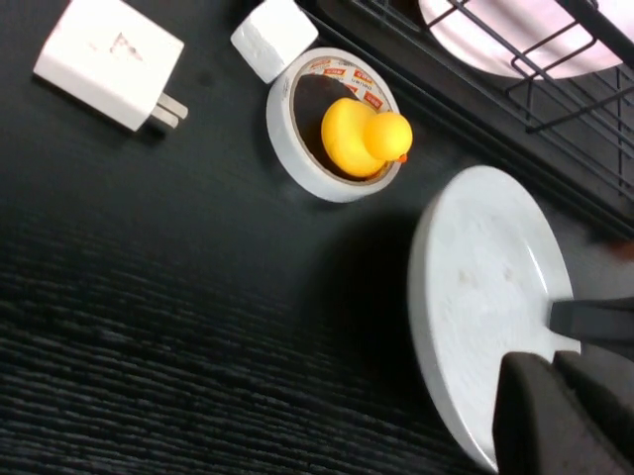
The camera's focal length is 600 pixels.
Operator: If this photo were flipped horizontally, which side would the rack at (x=560, y=133) be on, left or right?
Robot: Left
Operator: If this photo were printed and then turned round through a full circle, which side would the plate at (x=487, y=267) be on, left or right?
Robot: Right
Operator: In photo terms, if a rope tied to the rack at (x=560, y=133) is pulled leftwards, does the rack at (x=560, y=133) move away from the centre or toward the centre?
Robot: Toward the centre
Operator: Suppose the charger stays put and the toy duck gets nudged away from it. Seen from the camera, does the toy duck slide left or right?
Robot: Right
Operator: To slide the toy duck horizontally in the image until it touches the charger, which way does the toy duck move, left or right?
Robot: Left
